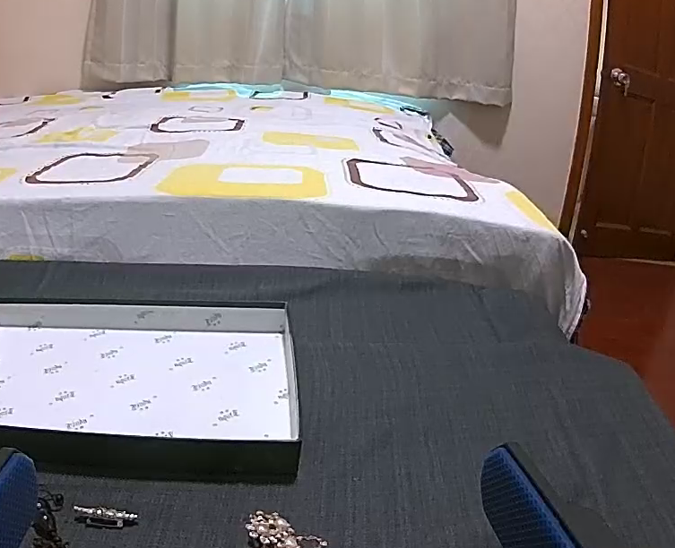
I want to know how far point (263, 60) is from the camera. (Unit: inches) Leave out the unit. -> 76.3
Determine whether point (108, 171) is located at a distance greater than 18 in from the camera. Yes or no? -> Yes.
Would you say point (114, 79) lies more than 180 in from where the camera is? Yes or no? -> No.
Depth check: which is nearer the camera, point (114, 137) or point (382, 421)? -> point (382, 421)
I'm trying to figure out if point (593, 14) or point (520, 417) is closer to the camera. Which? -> point (520, 417)
